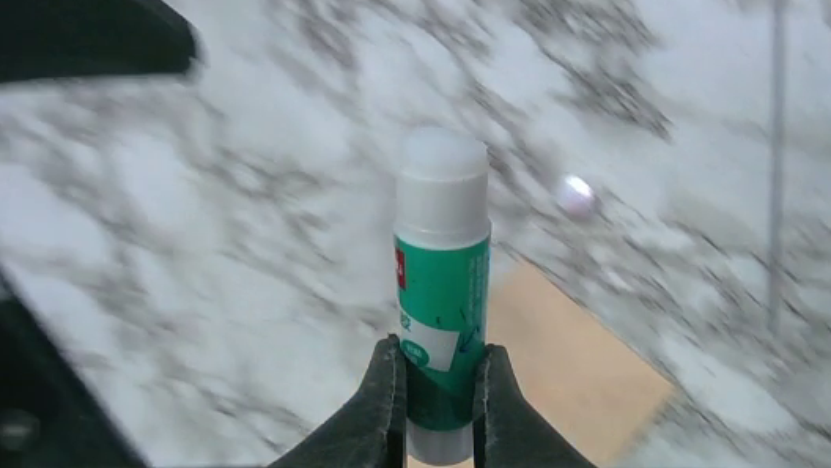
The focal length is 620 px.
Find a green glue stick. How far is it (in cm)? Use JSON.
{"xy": [441, 186], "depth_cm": 11.5}
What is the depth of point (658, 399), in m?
0.327
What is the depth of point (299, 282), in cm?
40.1
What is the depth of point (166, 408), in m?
0.421
